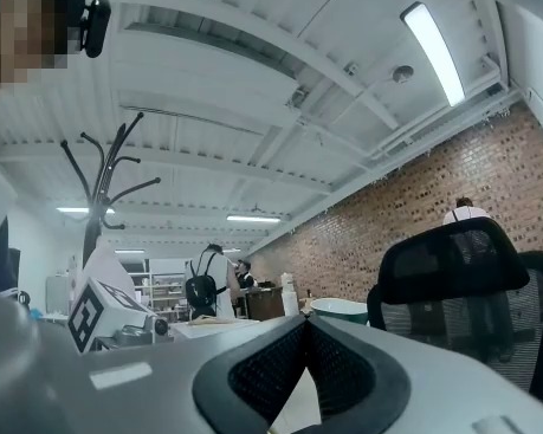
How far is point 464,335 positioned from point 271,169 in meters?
2.96

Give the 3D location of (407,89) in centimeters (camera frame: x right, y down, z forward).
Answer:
(144.3, -151.9, 142.8)

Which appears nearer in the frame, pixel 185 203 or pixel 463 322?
pixel 463 322

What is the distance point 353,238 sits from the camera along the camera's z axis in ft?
9.37

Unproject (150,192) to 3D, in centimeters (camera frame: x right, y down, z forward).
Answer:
(-221.8, -47.2, 310.6)

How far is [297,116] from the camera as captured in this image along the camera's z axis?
5.196ft

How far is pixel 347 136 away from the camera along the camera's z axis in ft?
7.07

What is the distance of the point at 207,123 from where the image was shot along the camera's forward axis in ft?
6.52

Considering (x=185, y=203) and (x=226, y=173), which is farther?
(x=185, y=203)

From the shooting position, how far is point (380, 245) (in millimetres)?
2355

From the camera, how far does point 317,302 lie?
291.6 centimetres

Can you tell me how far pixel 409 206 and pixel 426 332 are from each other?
7.606ft

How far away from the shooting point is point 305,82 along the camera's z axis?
1555 mm

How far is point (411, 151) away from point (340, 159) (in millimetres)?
1119

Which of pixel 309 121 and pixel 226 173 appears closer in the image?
pixel 309 121

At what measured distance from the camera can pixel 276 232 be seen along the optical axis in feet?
16.46

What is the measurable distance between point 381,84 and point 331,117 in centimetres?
69.1

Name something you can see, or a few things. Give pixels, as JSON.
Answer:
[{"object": "black coat rack", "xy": [111, 167]}]
